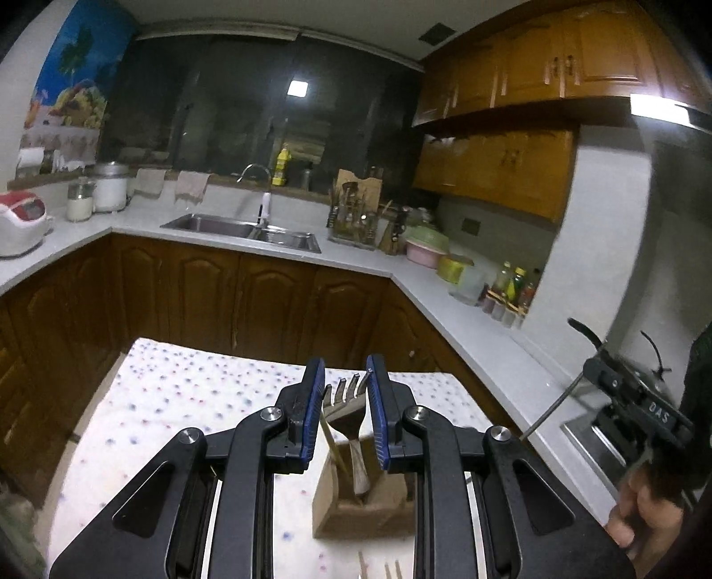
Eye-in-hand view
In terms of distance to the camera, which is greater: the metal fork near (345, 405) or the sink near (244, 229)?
Between the metal fork near (345, 405) and the sink near (244, 229), the more distant from the lens is the sink.

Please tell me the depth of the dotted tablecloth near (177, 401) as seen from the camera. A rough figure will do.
The dotted tablecloth near (177, 401) lies at roughly 0.4 m from the camera.

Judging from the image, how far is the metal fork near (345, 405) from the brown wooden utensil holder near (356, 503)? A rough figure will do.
The distance from the metal fork near (345, 405) to the brown wooden utensil holder near (356, 503) is 0.2 m.

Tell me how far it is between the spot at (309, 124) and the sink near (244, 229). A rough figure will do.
Straight-line distance, the spot at (309, 124) to the sink near (244, 229): 0.8 m.

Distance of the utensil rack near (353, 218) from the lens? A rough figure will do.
Along the camera's viewing axis, the utensil rack near (353, 218) is 1.5 m out.

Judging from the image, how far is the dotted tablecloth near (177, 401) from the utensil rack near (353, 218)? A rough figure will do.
The distance from the dotted tablecloth near (177, 401) to the utensil rack near (353, 218) is 1.3 m.

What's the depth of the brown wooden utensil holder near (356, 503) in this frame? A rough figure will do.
From the lens, the brown wooden utensil holder near (356, 503) is about 0.2 m away.

